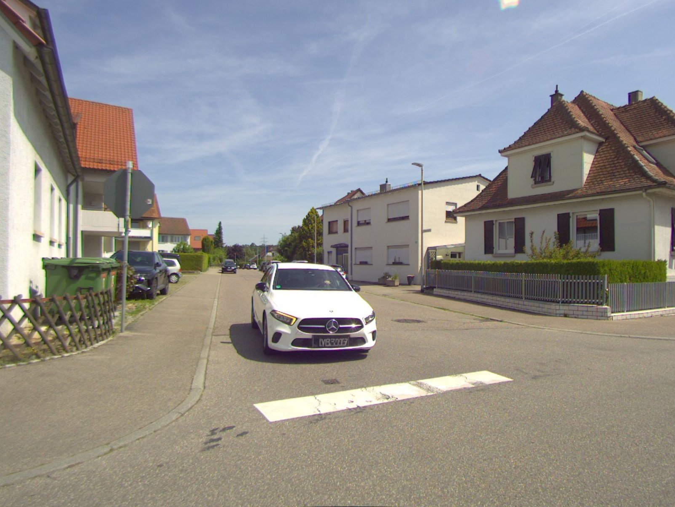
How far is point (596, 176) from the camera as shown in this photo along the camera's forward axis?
17114mm

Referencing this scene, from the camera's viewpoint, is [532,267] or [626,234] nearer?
[532,267]

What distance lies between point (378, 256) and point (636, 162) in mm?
17400

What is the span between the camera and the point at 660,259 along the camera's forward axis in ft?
51.1

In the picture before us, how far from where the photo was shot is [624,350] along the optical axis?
277 inches

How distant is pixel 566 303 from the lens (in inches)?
481

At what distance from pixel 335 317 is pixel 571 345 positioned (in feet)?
14.5

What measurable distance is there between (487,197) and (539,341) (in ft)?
49.0

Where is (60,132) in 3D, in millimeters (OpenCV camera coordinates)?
(-7249, -3042, 11206)

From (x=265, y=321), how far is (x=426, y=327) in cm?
436

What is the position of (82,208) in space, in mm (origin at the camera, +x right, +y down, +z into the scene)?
(-14304, -2448, 23992)

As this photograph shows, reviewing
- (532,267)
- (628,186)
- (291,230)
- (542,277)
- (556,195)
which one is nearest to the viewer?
(542,277)

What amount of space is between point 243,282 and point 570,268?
65.7 feet

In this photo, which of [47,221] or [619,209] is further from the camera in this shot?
[619,209]

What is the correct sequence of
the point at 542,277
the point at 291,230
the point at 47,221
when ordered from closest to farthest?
1. the point at 47,221
2. the point at 542,277
3. the point at 291,230

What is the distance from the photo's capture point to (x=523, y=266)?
1457 centimetres

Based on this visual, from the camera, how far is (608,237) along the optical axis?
1640cm

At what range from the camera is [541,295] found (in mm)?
13103

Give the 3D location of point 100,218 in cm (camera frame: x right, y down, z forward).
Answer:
(-1356, -190, 2435)

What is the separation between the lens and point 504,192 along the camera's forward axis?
67.8ft

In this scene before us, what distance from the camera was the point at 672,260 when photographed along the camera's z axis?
53.3 feet

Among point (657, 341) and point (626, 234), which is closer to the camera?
point (657, 341)

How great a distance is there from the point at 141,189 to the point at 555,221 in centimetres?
1681
